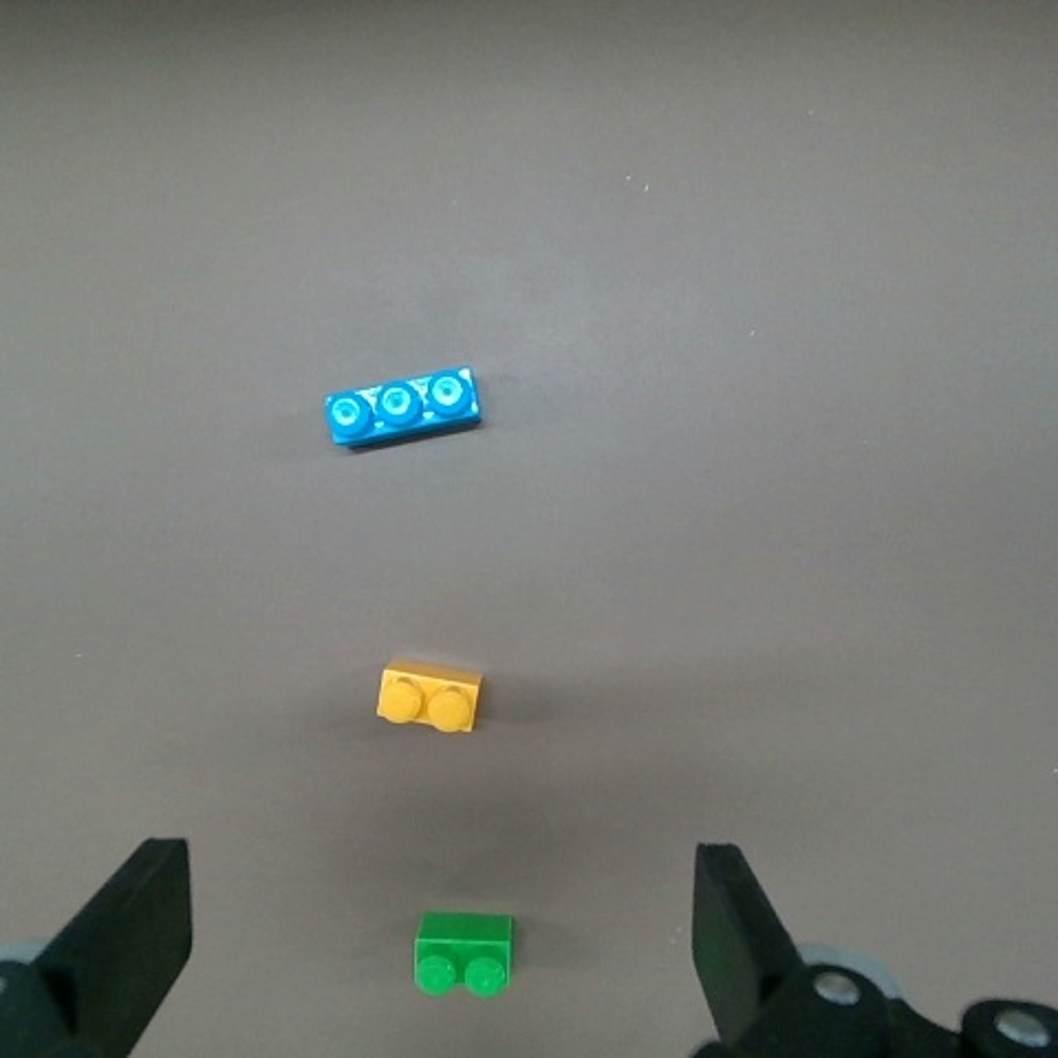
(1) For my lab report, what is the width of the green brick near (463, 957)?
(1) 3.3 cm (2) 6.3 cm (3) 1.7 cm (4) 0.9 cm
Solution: (2)
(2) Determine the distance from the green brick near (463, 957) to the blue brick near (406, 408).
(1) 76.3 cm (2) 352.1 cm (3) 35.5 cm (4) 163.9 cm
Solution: (3)
